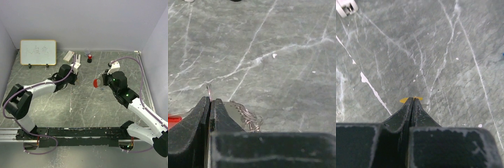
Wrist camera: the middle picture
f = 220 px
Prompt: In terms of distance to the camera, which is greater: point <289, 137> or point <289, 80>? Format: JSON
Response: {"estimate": "point <289, 80>"}

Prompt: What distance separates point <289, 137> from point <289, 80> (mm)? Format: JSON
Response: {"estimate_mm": 379}

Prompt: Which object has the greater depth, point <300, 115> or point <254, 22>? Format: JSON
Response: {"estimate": "point <254, 22>"}

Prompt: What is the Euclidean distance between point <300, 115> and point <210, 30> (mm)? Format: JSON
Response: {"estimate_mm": 236}

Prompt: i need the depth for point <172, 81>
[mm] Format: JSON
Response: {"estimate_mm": 395}

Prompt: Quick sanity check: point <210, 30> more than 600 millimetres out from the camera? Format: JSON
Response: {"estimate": false}

